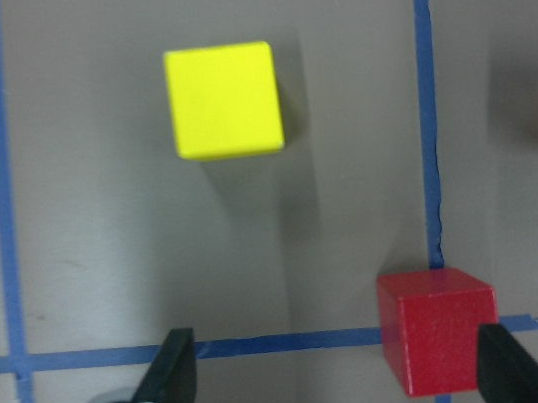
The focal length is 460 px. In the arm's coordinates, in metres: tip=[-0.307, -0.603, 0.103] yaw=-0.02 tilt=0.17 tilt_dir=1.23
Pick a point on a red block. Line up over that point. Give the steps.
Red block: pixel (434, 310)
Where the gripper would land: (309, 279)
Gap right in the image ≈ 0.057 m
Gap up in the image ≈ -0.009 m
Image right, in the arm's axes = (cos(yaw), sin(yaw)) = (cos(-0.02), sin(-0.02)) = (1.000, -0.020)
Image up, in the arm's axes = (-sin(yaw), cos(yaw)) = (0.020, 1.000)
Move = gap right * image right + gap up * image up = 0.057 * (1.000, -0.020) + (-0.009) * (0.020, 1.000) = (0.057, -0.010) m
Target = tip + move = (-0.307, -0.603) + (0.057, -0.010) = (-0.250, -0.613) m
Distance to move = sqrt(0.057^2 + (-0.010)^2) = 0.058 m
Lined up before the move (within 0.02 m)? 0.058 >= 0.02, so no
